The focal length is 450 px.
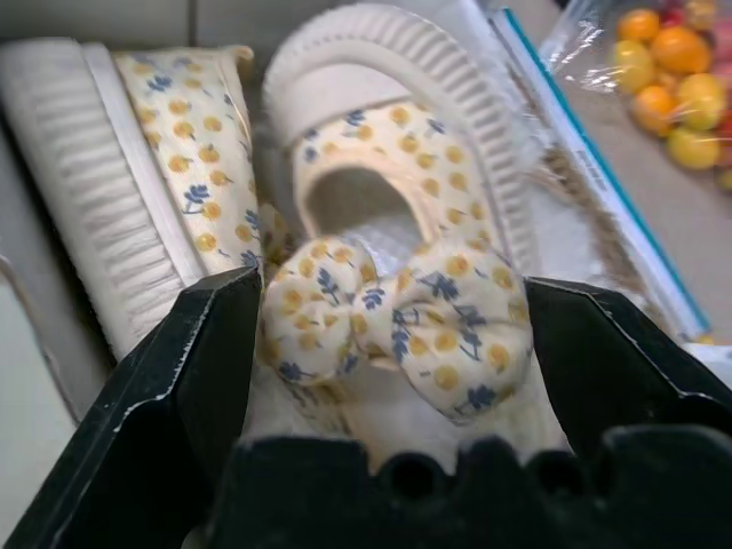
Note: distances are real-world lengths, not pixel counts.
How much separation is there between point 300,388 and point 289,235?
5.9 cm

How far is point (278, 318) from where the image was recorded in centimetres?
10.4

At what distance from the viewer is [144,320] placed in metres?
0.105

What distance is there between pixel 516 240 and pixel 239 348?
3.57 inches

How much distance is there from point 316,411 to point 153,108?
9.3 cm

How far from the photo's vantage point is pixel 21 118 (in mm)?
111

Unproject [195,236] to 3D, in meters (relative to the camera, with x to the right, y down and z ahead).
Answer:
(-0.042, -0.010, 0.114)

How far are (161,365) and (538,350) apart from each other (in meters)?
0.070

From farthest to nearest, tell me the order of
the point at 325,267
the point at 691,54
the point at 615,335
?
the point at 691,54, the point at 325,267, the point at 615,335

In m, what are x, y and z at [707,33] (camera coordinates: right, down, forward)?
(0.228, -0.159, 0.299)

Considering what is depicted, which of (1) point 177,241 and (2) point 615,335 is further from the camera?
(1) point 177,241

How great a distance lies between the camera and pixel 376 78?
12.9cm

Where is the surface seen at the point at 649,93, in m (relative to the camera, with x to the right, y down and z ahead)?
(0.187, -0.118, 0.294)

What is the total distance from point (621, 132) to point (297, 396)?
0.305 meters

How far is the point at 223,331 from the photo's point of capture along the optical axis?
7.5cm

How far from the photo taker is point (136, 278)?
107 millimetres

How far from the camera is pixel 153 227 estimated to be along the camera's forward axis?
11.2 cm

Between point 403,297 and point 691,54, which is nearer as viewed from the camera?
point 403,297

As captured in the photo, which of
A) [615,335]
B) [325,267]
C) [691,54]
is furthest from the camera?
[691,54]

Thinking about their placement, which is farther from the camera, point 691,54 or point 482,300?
point 691,54

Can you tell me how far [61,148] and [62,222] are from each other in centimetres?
1.9

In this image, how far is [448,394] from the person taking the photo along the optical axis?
0.083m

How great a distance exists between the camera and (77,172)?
0.368 ft
